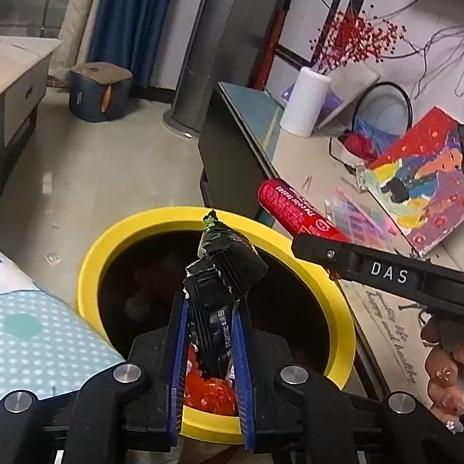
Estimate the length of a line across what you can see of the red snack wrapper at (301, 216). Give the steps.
True size ~ 2.7 cm
Endpoints: (288, 231), (312, 205)
Apparent size = sqrt((312 - 288)**2 + (231 - 205)**2) = 35 px
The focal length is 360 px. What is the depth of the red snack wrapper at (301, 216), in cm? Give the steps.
Depth = focal length * true size / apparent size = 360 * 2.7 / 35 = 27.8 cm
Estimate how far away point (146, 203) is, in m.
1.267
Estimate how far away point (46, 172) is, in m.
1.239
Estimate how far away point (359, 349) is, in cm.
41.8
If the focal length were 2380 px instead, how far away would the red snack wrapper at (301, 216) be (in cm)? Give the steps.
Depth = focal length * true size / apparent size = 2380 * 2.7 / 35 = 183.6 cm
